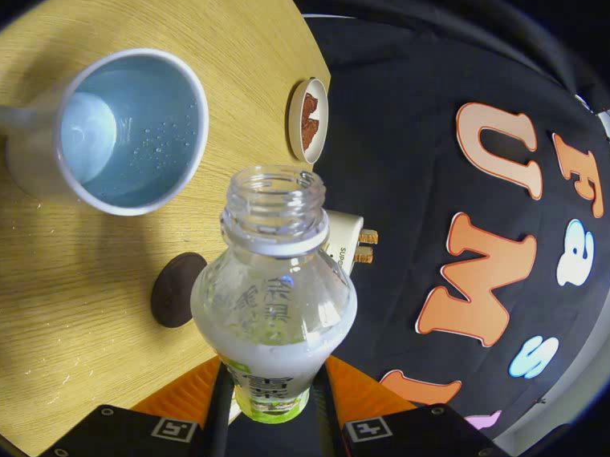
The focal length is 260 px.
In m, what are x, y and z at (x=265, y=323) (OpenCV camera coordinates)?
(-0.012, 0.033, 0.075)

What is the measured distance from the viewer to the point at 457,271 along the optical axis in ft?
1.92

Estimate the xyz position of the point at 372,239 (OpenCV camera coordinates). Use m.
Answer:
(0.125, 0.021, 0.477)

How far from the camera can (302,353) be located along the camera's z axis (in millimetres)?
75

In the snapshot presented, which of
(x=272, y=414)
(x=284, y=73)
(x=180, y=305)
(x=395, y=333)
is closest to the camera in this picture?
(x=272, y=414)

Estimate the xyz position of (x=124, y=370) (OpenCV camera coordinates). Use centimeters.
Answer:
(-19.0, 17.3, 19.3)

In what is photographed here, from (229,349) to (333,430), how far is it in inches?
2.04

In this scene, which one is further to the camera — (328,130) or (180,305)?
(328,130)

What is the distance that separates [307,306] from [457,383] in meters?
0.84

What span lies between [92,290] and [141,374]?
0.15 metres

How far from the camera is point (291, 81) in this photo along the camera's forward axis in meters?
0.41

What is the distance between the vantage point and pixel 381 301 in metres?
0.64

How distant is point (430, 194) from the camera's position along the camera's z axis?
2.038 feet

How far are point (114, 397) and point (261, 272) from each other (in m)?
0.29

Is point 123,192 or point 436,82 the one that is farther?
point 436,82

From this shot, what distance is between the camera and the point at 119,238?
0.603ft

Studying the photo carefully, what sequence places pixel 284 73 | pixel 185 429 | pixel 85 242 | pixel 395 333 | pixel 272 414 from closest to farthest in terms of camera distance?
1. pixel 185 429
2. pixel 272 414
3. pixel 85 242
4. pixel 284 73
5. pixel 395 333

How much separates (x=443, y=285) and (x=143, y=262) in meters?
0.65

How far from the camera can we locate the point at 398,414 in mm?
66

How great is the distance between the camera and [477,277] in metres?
0.57

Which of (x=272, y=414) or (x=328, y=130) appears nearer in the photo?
(x=272, y=414)

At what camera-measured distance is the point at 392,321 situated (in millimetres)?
625
